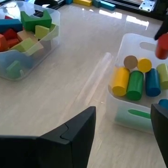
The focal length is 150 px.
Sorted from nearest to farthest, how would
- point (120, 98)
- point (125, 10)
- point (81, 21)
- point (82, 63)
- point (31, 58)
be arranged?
1. point (120, 98)
2. point (31, 58)
3. point (82, 63)
4. point (81, 21)
5. point (125, 10)

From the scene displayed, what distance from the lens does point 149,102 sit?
0.983 ft

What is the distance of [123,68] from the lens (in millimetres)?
321

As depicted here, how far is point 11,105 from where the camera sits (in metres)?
0.302

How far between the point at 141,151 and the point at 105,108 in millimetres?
101

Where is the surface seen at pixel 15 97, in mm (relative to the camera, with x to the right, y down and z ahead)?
(-132, 27, 314)

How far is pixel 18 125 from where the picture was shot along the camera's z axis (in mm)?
275

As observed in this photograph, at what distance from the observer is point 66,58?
39.7cm

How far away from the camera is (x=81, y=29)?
0.493 meters

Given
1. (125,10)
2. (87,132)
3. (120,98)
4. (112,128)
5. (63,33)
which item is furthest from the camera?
(125,10)

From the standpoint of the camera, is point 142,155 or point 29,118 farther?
point 29,118

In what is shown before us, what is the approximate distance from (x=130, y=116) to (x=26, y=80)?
9.09 inches

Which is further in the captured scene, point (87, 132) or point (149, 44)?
point (149, 44)

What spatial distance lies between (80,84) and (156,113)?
255mm

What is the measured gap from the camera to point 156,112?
8.8cm

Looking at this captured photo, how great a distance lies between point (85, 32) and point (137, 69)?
0.234 meters

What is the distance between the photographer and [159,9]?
1.808 ft

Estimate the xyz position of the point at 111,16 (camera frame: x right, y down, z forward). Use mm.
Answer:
(104, -258, 566)

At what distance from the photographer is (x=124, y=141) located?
253mm

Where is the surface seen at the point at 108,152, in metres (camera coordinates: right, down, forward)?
(0.040, 0.112, 0.242)

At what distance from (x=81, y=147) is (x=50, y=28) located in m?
0.353

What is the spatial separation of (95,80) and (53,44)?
15.5 cm

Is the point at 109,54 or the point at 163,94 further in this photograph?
the point at 109,54
